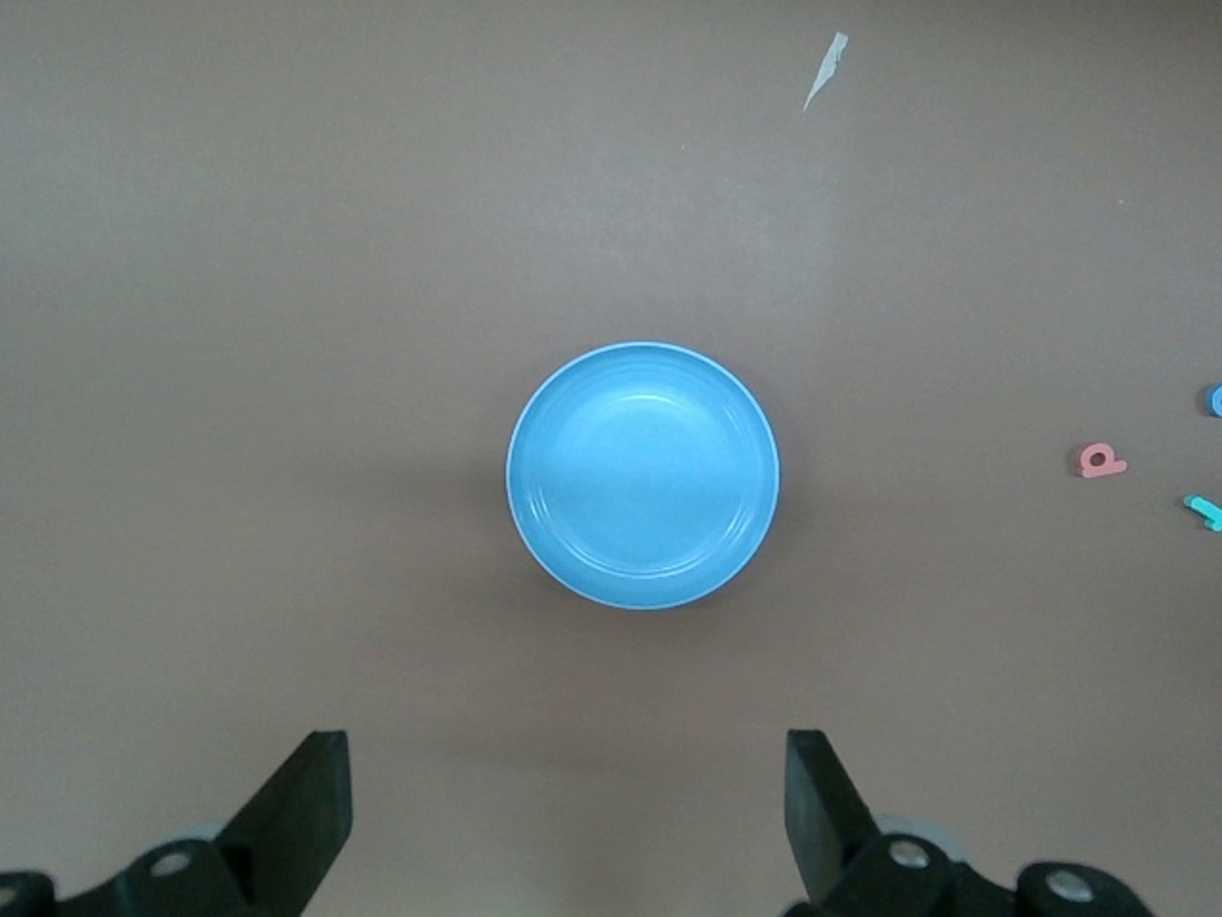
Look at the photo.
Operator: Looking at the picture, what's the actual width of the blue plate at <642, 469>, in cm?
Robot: Roughly 19.6 cm.
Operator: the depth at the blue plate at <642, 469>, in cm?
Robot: Roughly 55.6 cm.
